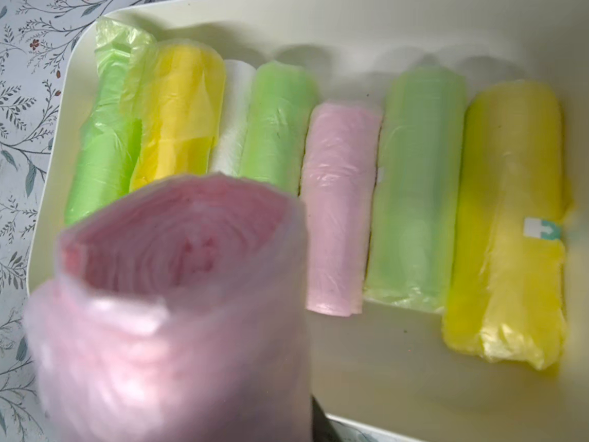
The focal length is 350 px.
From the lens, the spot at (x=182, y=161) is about 220mm away.
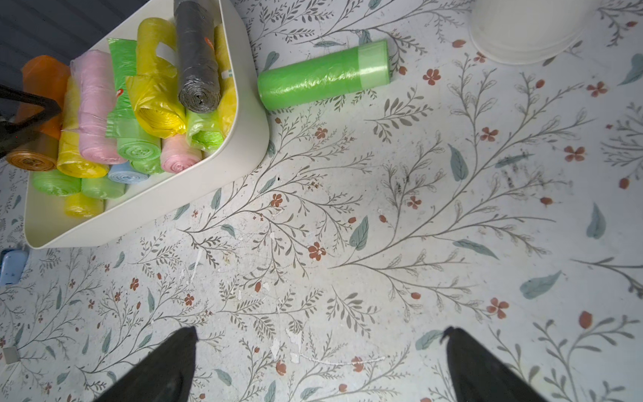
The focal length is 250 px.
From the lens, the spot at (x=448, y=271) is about 223mm away.
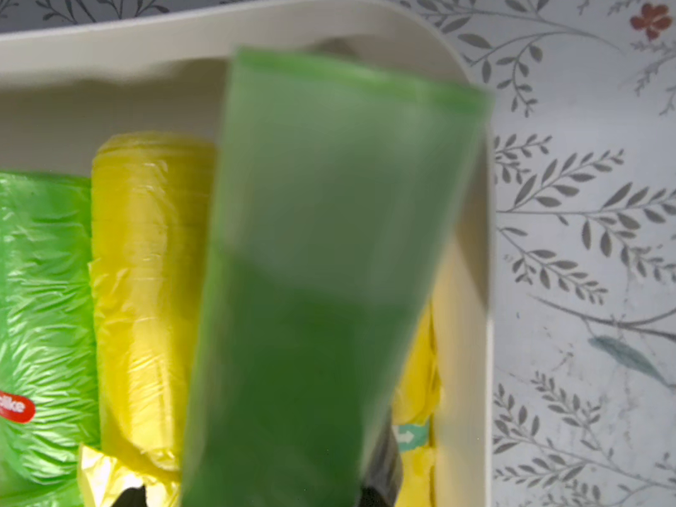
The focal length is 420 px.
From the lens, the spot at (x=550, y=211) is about 218mm away.
